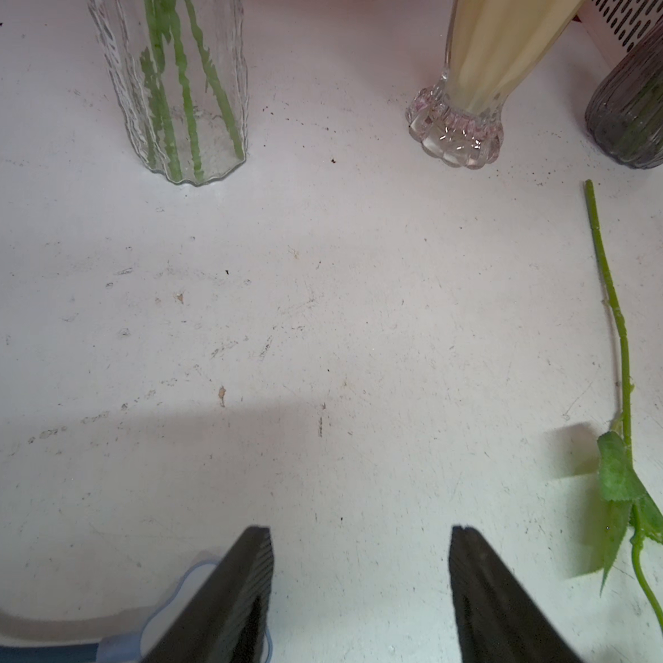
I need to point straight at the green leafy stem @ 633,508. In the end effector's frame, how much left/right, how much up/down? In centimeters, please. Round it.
The alignment correction needed for the green leafy stem @ 633,508 in the tool frame is 16cm to the right and 9cm down.
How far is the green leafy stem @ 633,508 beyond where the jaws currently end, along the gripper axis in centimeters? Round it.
9cm.
